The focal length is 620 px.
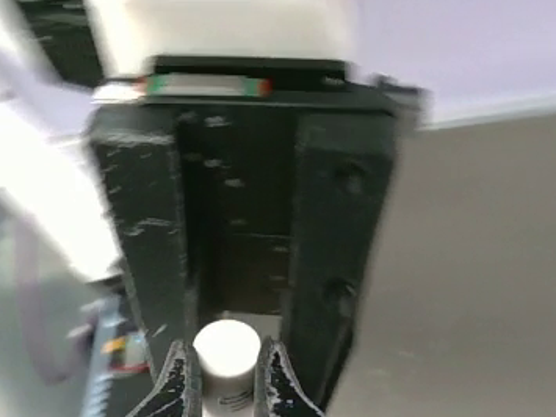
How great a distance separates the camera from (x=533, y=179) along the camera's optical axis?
64.4 centimetres

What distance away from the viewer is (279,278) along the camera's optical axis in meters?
0.189

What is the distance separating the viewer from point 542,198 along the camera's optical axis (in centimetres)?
62.7

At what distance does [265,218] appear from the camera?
169 mm

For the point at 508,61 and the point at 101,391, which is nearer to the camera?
the point at 101,391

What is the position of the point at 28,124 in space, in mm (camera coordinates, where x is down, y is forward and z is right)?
(-62, 458, -186)

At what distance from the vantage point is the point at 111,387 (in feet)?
1.914

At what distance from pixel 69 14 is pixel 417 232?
46.2 centimetres

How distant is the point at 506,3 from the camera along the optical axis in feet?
2.237

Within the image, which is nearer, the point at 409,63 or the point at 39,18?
the point at 39,18

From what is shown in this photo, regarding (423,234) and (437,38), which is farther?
(437,38)

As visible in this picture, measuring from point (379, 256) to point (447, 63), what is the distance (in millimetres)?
262

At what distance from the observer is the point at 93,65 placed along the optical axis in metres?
0.249

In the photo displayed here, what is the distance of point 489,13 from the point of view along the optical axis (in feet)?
2.268

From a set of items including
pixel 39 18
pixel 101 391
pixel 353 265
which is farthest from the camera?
pixel 101 391

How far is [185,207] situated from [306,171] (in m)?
0.033

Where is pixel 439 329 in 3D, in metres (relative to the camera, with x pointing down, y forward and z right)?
(0.111, 0.559, 0.147)

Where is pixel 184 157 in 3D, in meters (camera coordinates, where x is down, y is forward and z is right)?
(-0.012, 0.152, -0.023)

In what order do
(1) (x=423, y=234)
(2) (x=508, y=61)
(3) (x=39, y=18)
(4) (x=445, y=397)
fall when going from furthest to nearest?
(2) (x=508, y=61) → (1) (x=423, y=234) → (4) (x=445, y=397) → (3) (x=39, y=18)

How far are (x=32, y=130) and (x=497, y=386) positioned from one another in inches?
16.90

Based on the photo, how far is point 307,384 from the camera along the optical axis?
0.531 ft

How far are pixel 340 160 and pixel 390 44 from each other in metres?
0.621

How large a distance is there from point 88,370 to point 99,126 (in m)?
0.520
